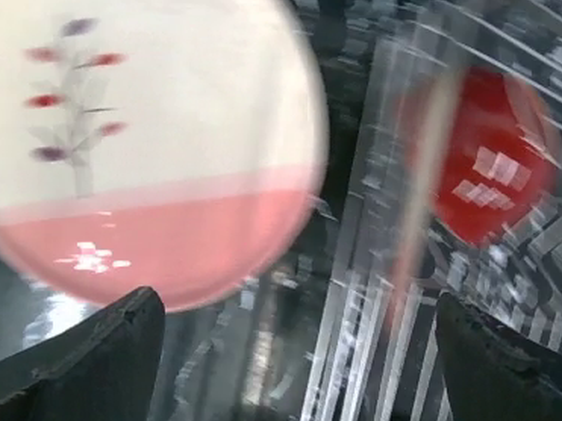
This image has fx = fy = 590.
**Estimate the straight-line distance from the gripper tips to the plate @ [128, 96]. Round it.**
22 cm

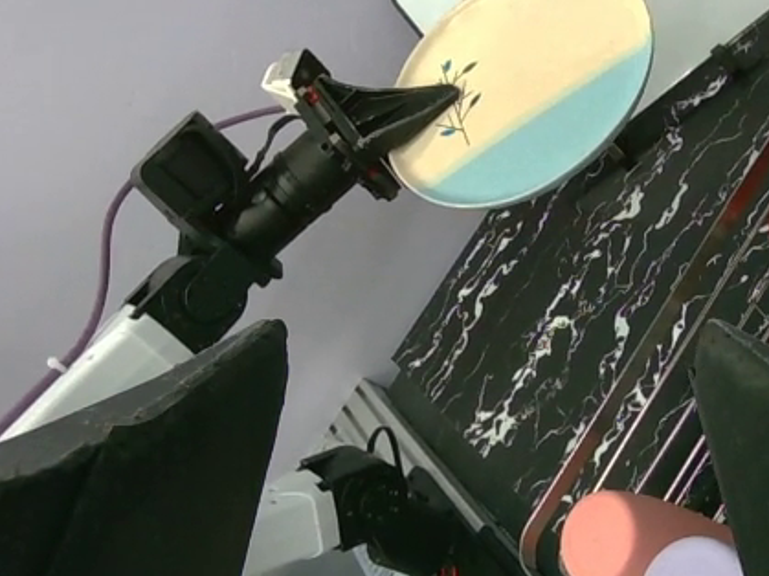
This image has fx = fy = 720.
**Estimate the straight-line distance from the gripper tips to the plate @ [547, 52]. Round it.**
39 cm

